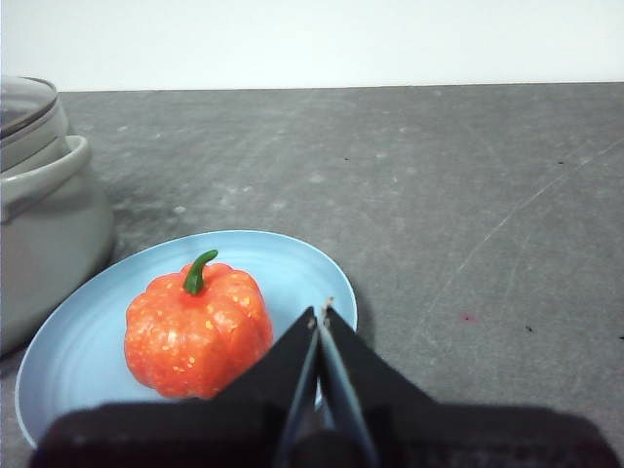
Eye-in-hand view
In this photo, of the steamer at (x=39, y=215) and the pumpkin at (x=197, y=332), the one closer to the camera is the pumpkin.
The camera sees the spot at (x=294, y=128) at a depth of 61.3 cm.
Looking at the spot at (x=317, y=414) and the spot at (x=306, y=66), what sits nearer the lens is the spot at (x=317, y=414).
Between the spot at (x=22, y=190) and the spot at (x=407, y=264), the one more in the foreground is the spot at (x=22, y=190).
